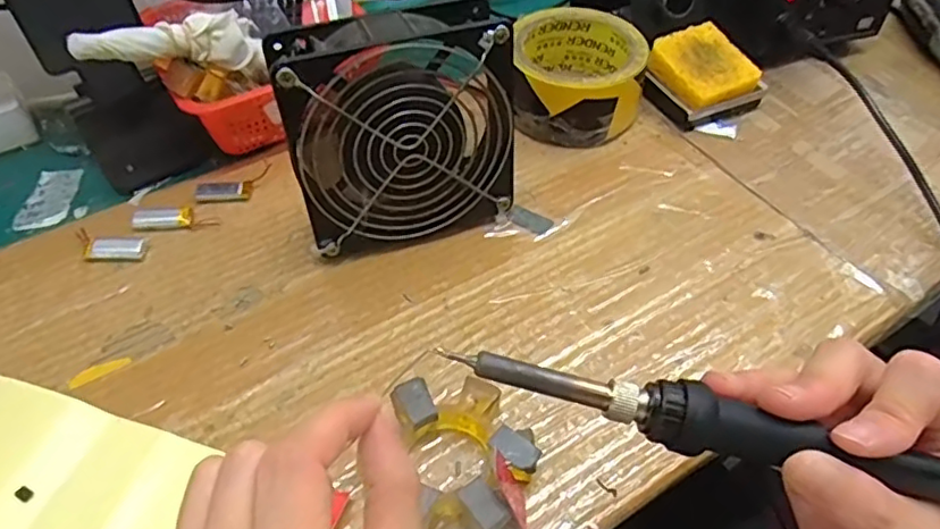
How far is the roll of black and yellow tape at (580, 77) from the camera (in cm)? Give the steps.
Edge pixels: (578, 7), (578, 148)
Real size ≈ 9.9 cm
Size in the image = 148 − 7 = 141 px
Focal length ≈ 640 px
Distance from the camera = focal length × real size ÷ size in the image = 640 × 9.9 ÷ 141 = 44.9 cm
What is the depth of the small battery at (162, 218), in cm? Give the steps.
Edge pixels: (130, 220), (194, 217)
Real size ≈ 3.9 cm
Size in the image = √((194 − 130)² + (220 − 217)²) = 64 px
Distance from the camera = focal length × real size ÷ size in the image = 640 × 3.9 ÷ 64 = 39.0 cm
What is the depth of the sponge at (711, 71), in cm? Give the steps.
Edge pixels: (670, 33), (735, 98)
Real size ≈ 6.5 cm
Size in the image = √((735 − 670)² + (98 − 33)²) = 92 px
Distance from the camera = focal length × real size ÷ size in the image = 640 × 6.5 ÷ 92 = 45.2 cm
